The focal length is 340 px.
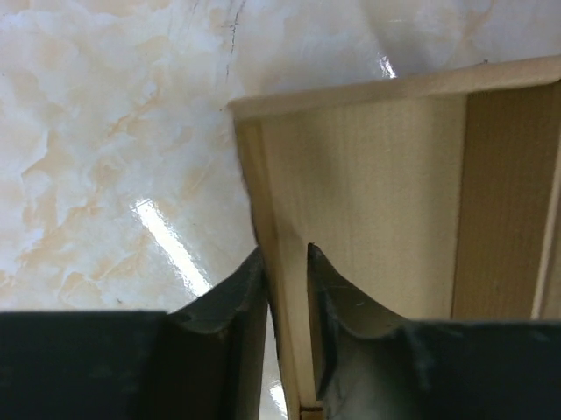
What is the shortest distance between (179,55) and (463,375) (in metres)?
0.15

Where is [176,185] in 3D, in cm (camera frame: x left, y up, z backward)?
(5.1, 1.2, -16.2)

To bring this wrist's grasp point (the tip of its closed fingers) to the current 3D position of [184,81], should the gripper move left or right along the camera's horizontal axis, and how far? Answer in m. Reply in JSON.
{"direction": "left", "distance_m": 0.045}

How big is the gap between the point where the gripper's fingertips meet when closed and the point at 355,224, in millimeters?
40

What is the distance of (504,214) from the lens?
0.16m

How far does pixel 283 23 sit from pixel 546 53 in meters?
0.11

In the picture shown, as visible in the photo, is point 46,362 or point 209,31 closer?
point 46,362

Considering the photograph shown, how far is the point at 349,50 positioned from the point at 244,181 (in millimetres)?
74

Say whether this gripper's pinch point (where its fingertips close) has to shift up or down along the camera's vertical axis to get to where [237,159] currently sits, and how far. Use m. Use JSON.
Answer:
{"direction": "up", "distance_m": 0.043}

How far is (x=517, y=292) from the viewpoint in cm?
17.1

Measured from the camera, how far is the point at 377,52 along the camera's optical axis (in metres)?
0.15

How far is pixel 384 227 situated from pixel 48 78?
0.17m

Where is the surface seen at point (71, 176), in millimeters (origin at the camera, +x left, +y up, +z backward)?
(101, 16, -160)

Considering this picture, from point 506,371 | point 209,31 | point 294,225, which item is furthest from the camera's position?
point 294,225

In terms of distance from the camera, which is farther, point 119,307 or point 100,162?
point 119,307

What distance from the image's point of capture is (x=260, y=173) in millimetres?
159

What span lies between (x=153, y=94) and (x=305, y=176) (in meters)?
0.08

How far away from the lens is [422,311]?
0.18 meters

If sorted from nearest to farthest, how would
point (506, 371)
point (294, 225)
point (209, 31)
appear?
point (506, 371) < point (209, 31) < point (294, 225)

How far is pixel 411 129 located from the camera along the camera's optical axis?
0.504ft

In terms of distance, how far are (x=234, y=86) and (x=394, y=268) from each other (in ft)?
0.38

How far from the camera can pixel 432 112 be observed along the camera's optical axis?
0.15 m

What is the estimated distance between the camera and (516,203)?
154 mm

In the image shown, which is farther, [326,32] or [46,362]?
[326,32]

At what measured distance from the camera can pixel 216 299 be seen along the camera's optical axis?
3.47 inches

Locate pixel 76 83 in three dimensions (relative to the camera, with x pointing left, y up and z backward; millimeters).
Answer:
(91, 56, -149)

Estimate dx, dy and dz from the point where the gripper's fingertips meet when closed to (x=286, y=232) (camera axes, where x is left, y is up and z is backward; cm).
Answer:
(0.0, 0.8, -1.9)
